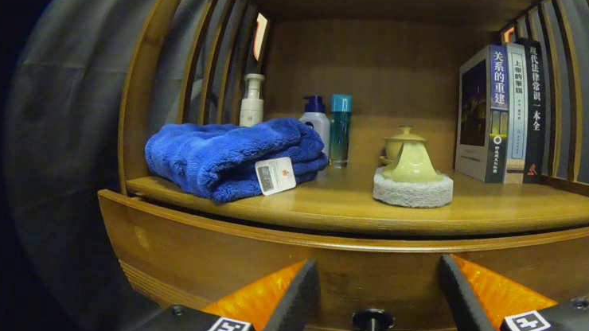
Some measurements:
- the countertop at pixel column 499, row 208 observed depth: 179 mm.
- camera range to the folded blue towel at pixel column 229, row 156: 211 mm.
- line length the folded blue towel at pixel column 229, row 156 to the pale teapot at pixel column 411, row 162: 158 mm.
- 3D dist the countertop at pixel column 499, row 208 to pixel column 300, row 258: 182 mm.
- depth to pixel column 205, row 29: 347 mm.
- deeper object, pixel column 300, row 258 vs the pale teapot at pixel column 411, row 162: The pale teapot at pixel column 411, row 162.
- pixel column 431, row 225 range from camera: 162 mm.
